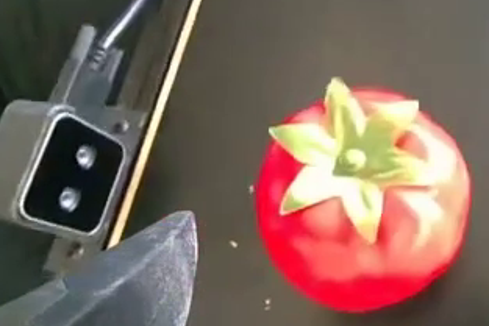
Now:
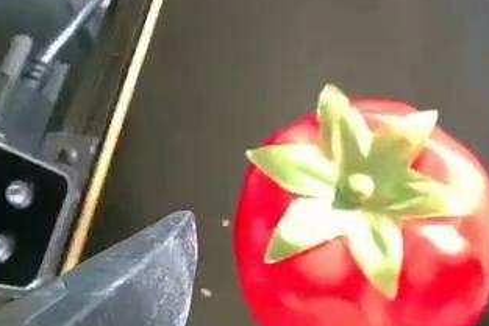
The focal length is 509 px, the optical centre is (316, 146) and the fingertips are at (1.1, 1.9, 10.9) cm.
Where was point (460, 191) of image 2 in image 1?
[432, 165]
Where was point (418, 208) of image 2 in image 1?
[397, 177]
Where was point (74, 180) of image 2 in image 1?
[127, 147]
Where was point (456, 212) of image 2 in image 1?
[428, 182]
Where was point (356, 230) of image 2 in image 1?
[350, 192]
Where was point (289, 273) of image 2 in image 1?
[298, 223]
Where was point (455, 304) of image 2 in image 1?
[427, 254]
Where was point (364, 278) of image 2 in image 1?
[354, 228]
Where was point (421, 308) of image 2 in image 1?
[398, 254]
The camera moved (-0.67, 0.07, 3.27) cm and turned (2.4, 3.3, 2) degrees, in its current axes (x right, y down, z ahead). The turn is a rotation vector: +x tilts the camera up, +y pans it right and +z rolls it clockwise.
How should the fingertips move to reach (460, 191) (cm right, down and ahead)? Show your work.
Same point in image 1: (432, 165)
Lens distortion: small
With the camera's turn undone = (432, 165) rotated by (-2.4, -3.3, -2) degrees = (403, 183)
Disparity in x = 403 - 460 = -57 px
Pixels from centre = 403 - 316 = 87 px
Depth = (focal length × move right - pixels from centre × move ahead) / disparity = (509 × (-0.67) - 87 × 3.27) / (-57) = (-341.03 - 284.49) / (-57) = -625.52 / (-57) = 11.0 cm
Right of the camera = (x - centre x) × depth / focal length = (460 - 316) × 11.0 / 509 = 3.1 cm
Down from the camera = (y - centre y) × depth / focal length = (191 - 146) × 11.0 / 509 = 1.0 cm
Offset = (right, down, depth) - fingertips = (3.1, 1.0, 11.0) - (1.1, 1.9, 10.9) = (2.0, -0.9, 0.1) cm
Between the fingers? maybe
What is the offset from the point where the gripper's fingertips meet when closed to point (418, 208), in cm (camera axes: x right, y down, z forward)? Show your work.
Same point in image 1: (397, 177)
Lens distortion: small
With the camera's turn undone = (397, 177) rotated by (-2.4, -3.3, -2) degrees = (369, 196)
Disparity in x = 369 - 418 = -49 px
Pixels from centre = 369 - 316 = 53 px
Depth = (focal length × move right - pixels from centre × move ahead) / disparity = (509 × (-0.67) - 53 × 3.27) / (-49) = (-341.03 - 173.31) / (-49) = -514.34 / (-49) = 10.5 cm
Right of the camera = (x - centre x) × depth / focal length = (418 - 316) × 10.5 / 509 = 2.1 cm
Down from the camera = (y - centre y) × depth / focal length = (208 - 146) × 10.5 / 509 = 1.3 cm
Offset = (right, down, depth) - fingertips = (2.1, 1.3, 10.5) - (1.1, 1.9, 10.9) = (1.0, -0.6, -0.4) cm
Between the fingers? yes
